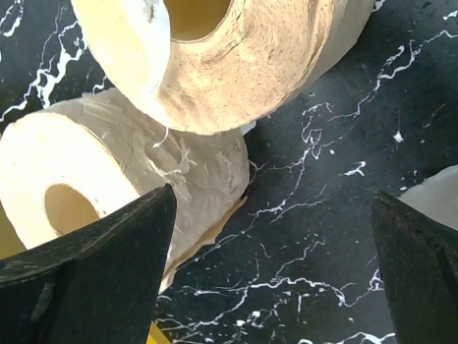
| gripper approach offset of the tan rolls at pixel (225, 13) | 5 cm |
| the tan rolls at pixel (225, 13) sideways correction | 2 cm to the left |
